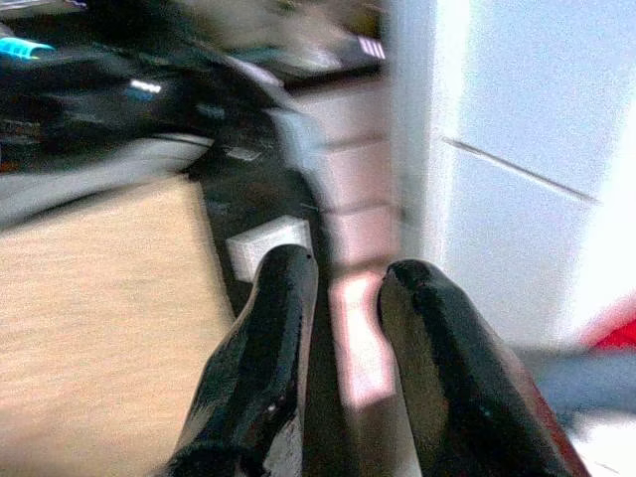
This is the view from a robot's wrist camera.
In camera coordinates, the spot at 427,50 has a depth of 0.27 meters.
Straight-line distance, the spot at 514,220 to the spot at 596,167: 0.06 meters.
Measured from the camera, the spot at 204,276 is 0.36 meters away.
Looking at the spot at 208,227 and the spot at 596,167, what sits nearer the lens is the spot at 596,167.
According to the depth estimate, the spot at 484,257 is 0.30 meters from the camera.
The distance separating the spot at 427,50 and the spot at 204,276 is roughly 0.25 meters.
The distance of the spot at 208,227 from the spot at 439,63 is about 0.22 meters.
